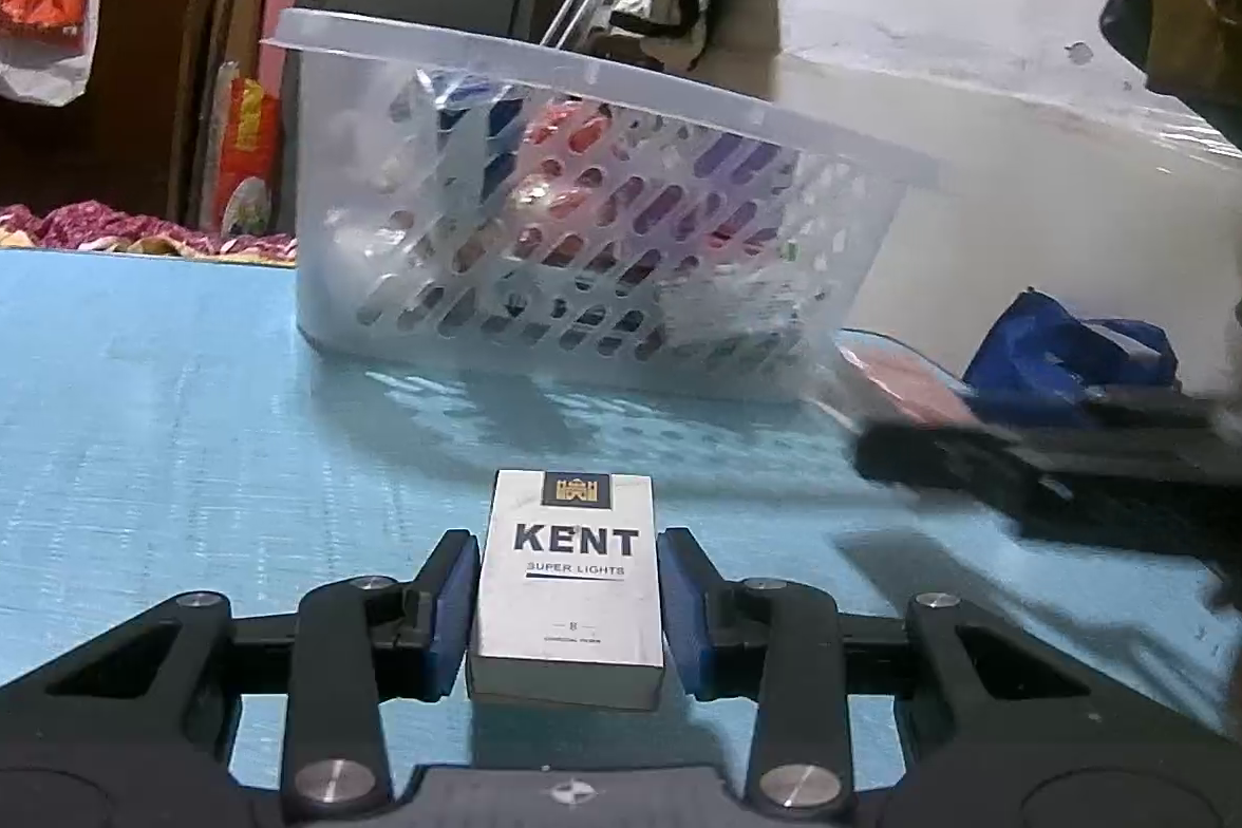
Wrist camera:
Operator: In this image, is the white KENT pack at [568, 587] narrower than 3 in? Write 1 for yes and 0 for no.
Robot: 1
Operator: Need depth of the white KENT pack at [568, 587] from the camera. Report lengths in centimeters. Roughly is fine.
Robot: 13
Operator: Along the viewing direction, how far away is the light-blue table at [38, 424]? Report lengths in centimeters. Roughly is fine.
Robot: 21
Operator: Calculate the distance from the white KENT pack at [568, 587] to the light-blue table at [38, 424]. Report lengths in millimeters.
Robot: 186
